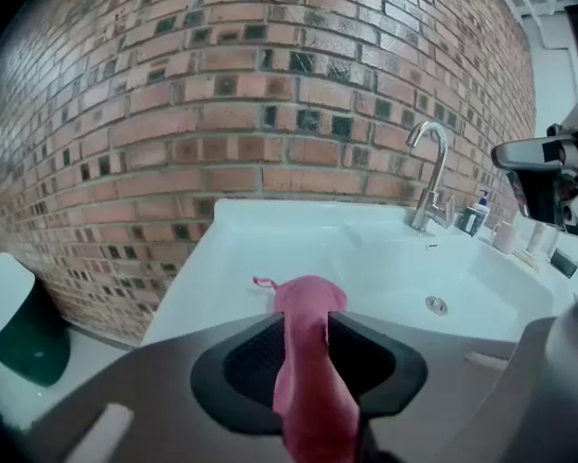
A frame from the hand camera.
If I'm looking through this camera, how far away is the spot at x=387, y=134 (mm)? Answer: 307 millimeters.
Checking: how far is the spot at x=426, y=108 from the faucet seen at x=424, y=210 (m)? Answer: 0.281 meters.
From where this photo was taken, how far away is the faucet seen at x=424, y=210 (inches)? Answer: 12.8 inches.
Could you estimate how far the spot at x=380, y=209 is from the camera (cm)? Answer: 37.8 centimeters.
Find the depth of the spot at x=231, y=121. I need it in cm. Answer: 27.7 centimeters.
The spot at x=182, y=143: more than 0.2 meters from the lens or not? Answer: Yes.
